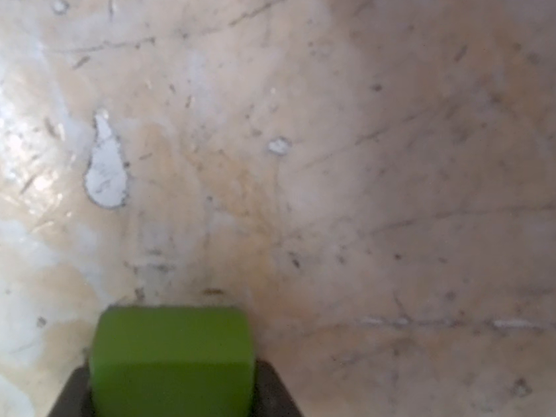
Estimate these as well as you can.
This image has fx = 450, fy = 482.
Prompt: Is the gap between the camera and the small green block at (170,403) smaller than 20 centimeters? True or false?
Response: true

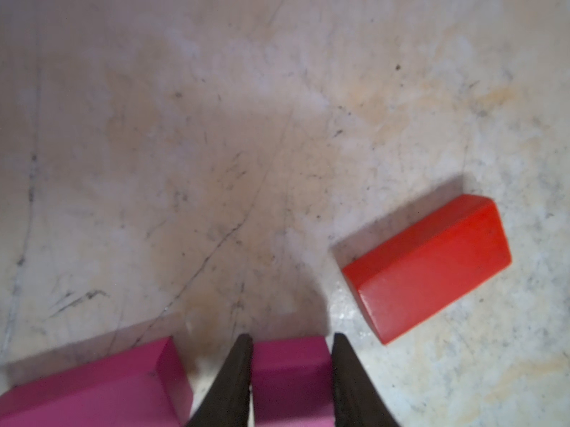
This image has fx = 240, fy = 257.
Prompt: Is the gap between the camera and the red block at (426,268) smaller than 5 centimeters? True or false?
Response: false

